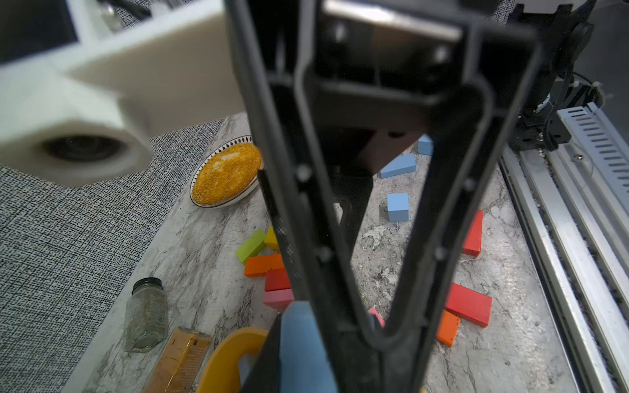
Is the red block at (468, 303) to the gripper's left or to its right?
right
If the gripper were to line up with the blue block at (396, 199), would it shift left or right?
right
If the gripper moves 50 centimetres in the direction it points, is it still short of the blue block at (396, 199), or not? Return a boolean.
False
How much approach distance remains between the fingertips and the red block at (468, 303) (centimeters)? Leave out the unit.
10.6
